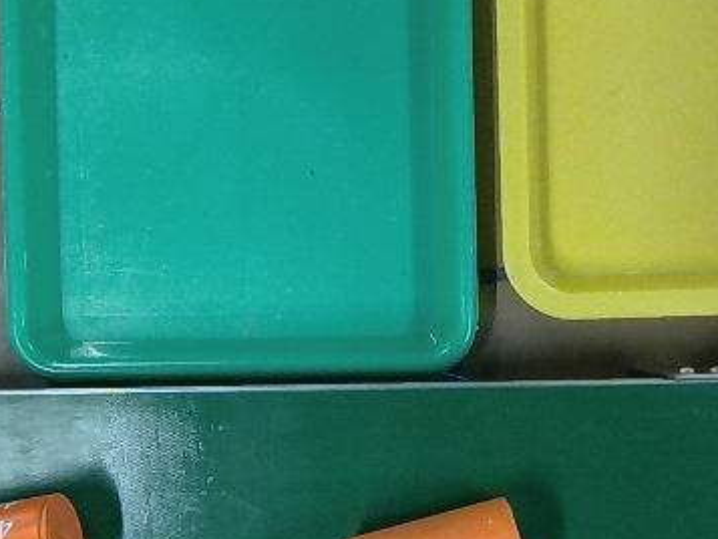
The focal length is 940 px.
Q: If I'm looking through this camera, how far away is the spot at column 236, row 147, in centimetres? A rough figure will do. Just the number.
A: 53
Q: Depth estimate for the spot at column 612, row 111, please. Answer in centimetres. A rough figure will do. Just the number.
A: 52
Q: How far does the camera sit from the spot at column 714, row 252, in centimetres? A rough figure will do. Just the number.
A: 51
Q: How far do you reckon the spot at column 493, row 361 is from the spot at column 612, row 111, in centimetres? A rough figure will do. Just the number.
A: 15
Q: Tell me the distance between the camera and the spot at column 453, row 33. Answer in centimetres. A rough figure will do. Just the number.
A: 51
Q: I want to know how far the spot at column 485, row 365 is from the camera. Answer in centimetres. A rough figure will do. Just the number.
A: 52
